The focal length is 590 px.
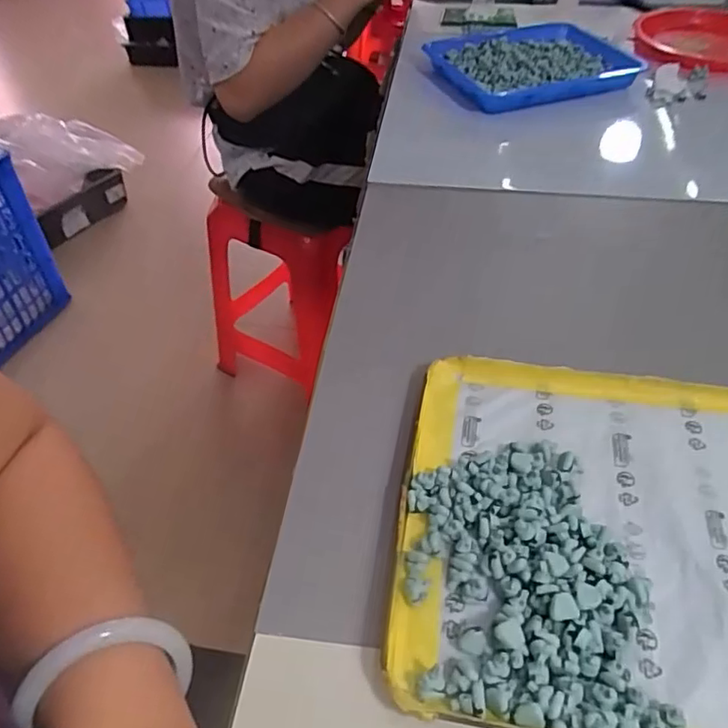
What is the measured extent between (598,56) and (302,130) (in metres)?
0.440

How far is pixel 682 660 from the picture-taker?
0.251m

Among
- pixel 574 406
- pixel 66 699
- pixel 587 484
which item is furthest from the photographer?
pixel 574 406

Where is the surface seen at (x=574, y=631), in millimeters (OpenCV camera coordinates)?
(88, 112, 245)

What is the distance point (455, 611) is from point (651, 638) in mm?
86

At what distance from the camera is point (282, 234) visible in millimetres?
1089

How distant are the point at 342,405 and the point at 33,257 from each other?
1181 mm

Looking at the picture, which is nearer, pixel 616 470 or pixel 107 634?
pixel 107 634

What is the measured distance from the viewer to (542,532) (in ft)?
0.934

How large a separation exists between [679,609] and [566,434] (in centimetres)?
10.3

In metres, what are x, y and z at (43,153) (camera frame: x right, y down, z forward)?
(-1.072, -0.702, 1.974)

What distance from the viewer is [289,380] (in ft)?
4.383

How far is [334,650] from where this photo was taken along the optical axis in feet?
0.853

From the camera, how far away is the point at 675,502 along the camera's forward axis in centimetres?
30.5

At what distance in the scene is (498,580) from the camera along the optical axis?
273mm

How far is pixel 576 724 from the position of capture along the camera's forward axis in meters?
0.225

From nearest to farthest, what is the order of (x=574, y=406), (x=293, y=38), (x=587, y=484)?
(x=587, y=484) < (x=574, y=406) < (x=293, y=38)

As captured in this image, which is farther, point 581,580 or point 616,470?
point 616,470

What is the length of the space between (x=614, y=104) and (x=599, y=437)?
0.508 meters

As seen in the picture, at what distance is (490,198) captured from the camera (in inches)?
21.05

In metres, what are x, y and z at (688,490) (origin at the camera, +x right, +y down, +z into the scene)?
(0.172, 0.067, 0.309)

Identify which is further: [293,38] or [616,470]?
[293,38]

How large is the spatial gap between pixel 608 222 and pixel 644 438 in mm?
288
